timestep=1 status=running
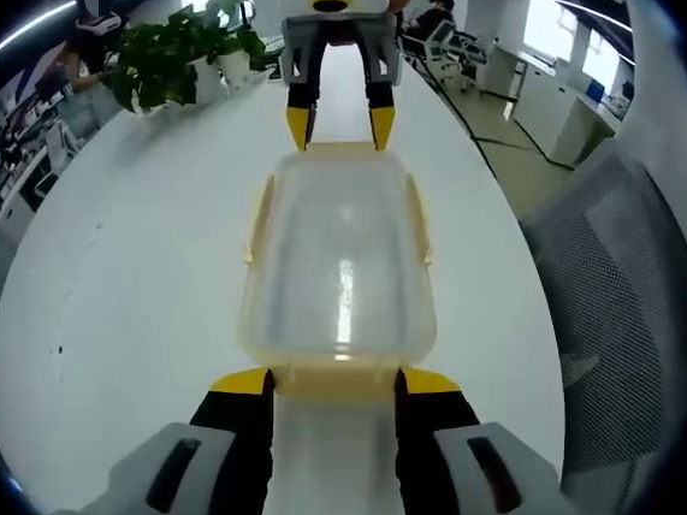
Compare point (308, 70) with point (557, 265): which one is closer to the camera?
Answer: Looks like point (308, 70).
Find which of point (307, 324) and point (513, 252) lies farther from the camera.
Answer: I'd go with point (513, 252).
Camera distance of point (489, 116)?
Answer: Estimated at 2010 mm.
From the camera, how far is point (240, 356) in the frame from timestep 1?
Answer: Depth: 186 mm.
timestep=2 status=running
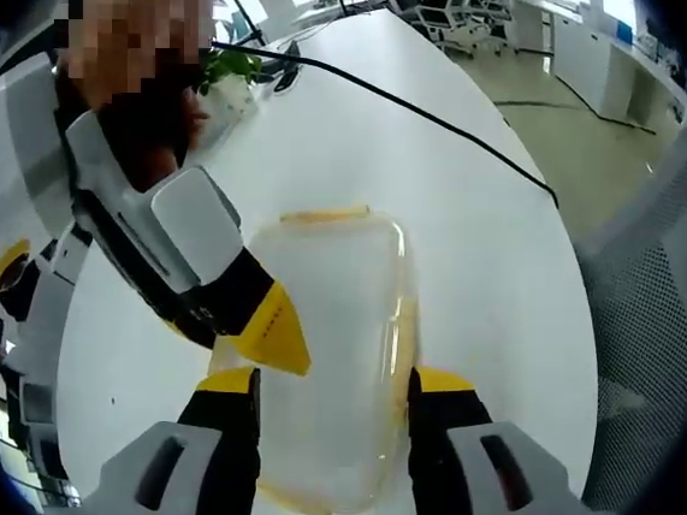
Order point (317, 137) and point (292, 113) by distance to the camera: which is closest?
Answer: Point (317, 137) is nearer.
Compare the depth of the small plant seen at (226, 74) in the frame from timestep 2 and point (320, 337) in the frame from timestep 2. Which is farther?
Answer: The small plant seen at (226, 74) in the frame from timestep 2 is further away.
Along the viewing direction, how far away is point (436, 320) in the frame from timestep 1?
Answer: Maybe 198 mm.
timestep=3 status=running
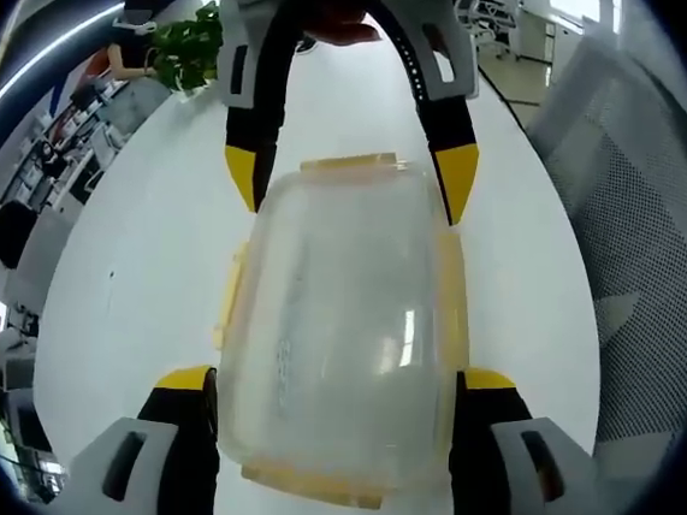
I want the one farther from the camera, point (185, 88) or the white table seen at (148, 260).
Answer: The more distant is point (185, 88).
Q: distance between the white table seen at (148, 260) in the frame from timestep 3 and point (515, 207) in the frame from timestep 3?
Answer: Straight line: 441 mm.
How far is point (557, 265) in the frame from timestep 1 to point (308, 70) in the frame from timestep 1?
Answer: Straight line: 341 mm.
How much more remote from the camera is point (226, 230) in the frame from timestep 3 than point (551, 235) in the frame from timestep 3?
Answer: 92 mm, approximately.
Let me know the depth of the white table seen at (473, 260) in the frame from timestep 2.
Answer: 193 mm.
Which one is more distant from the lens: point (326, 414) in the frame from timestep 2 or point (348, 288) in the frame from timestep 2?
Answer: Point (348, 288) in the frame from timestep 2 is deeper.
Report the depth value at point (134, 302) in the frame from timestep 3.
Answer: Depth: 255 mm.
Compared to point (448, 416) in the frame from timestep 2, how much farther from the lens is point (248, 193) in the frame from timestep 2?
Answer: By about 273 mm.
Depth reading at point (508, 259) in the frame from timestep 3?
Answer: 170 mm, roughly.
